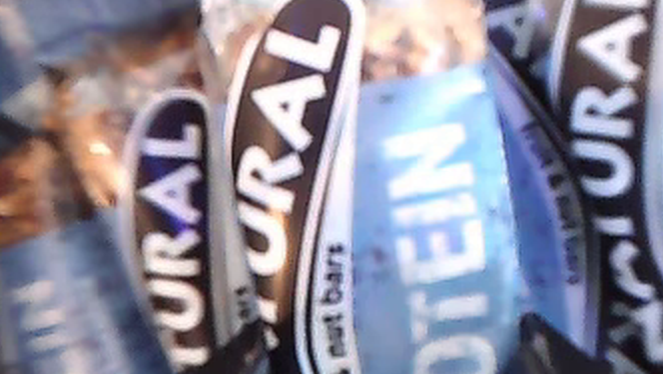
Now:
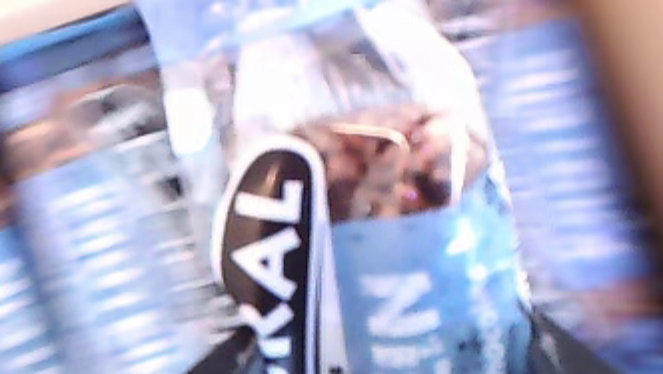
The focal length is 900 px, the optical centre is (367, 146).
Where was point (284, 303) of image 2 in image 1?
moved
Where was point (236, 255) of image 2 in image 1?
moved
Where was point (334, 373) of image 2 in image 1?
moved
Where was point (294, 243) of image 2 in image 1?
moved
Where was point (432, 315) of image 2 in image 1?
moved
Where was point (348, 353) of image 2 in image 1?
moved
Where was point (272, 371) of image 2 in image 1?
moved
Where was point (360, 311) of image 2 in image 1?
moved
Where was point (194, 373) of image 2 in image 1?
on the gripper
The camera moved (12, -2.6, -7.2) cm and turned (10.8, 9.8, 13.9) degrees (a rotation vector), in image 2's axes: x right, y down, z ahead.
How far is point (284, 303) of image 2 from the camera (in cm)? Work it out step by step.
Match in image 1: it moved, so can't triangulate
Estimated depth ~ 11.3 cm
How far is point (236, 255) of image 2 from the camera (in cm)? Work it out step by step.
Match in image 1: it moved, so can't triangulate
Estimated depth ~ 11.4 cm
